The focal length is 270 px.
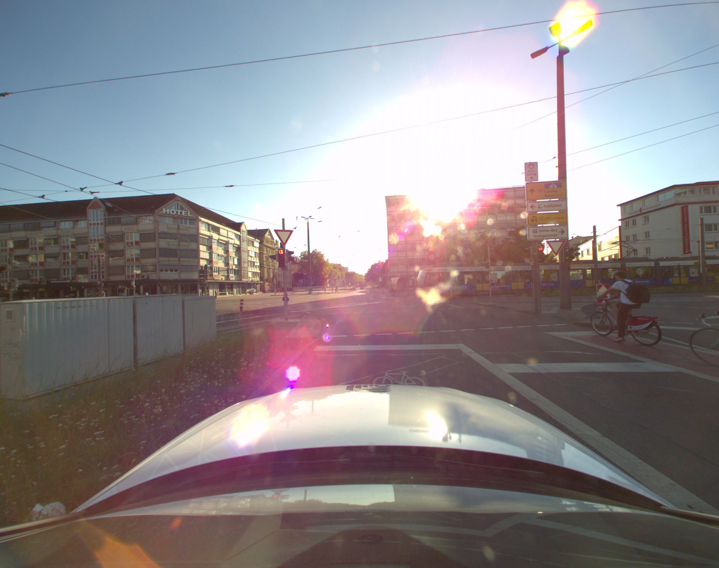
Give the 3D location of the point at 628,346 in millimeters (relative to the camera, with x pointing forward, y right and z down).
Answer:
(6156, 6033, 1445)

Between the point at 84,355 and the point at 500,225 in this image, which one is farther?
the point at 500,225

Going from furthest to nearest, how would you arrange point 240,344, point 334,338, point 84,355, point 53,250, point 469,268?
point 53,250, point 469,268, point 334,338, point 240,344, point 84,355

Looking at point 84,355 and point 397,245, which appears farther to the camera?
point 397,245

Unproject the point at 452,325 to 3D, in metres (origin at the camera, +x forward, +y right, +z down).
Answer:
(9.62, 3.13, 1.52)

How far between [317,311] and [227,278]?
57176mm

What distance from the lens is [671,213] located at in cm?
4385

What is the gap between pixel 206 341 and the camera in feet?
17.7

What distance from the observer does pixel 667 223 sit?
44.5 meters

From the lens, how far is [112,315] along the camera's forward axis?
385cm

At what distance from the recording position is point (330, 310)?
16.2 m

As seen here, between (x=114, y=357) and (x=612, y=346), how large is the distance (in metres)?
9.55

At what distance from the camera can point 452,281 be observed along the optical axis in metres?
26.6

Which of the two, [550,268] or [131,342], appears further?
[550,268]

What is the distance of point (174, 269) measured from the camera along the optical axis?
51.0 metres

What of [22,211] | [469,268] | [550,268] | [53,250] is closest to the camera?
[469,268]

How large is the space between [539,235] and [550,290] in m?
14.7

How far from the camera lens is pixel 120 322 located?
393cm

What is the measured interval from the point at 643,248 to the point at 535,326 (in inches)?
2390

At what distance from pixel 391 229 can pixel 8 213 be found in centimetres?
8093

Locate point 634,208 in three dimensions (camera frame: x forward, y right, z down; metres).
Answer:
(50.76, 51.01, -13.72)

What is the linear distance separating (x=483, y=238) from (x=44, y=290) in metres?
83.0

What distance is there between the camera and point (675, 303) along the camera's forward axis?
15364 millimetres
